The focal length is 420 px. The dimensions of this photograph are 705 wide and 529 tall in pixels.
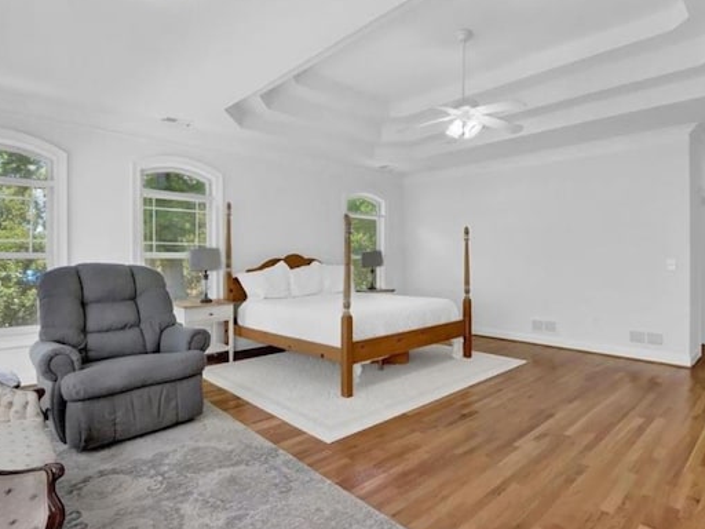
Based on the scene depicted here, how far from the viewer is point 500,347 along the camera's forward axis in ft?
18.4

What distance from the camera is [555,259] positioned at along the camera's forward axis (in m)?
5.71

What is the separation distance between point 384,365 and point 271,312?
138 cm

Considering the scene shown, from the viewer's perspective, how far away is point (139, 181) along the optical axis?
4.66m

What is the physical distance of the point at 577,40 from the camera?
11.6ft

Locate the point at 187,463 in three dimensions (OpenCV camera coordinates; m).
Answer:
(-0.99, 1.20, 2.62)

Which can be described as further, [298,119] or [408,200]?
[408,200]

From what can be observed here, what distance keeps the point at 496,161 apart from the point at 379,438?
4.76 metres

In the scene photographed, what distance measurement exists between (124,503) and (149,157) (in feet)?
11.9

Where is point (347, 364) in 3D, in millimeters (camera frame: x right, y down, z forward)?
(-37, 858, 3681)

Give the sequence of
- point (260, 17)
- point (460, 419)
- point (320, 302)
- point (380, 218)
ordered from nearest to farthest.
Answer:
point (260, 17), point (460, 419), point (320, 302), point (380, 218)

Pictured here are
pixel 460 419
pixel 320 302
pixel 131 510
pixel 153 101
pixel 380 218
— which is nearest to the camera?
pixel 131 510

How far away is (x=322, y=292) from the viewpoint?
5713 millimetres

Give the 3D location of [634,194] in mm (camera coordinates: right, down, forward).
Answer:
(3403, -844, 4989)

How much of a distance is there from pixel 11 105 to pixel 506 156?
5.75 meters

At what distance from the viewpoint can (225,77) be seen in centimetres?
351

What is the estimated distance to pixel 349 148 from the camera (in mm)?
6017

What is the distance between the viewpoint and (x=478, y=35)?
346cm

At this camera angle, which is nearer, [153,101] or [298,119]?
[153,101]

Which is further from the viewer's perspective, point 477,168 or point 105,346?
point 477,168

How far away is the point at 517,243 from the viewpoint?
241 inches

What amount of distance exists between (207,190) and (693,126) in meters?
5.58

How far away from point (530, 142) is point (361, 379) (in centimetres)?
366
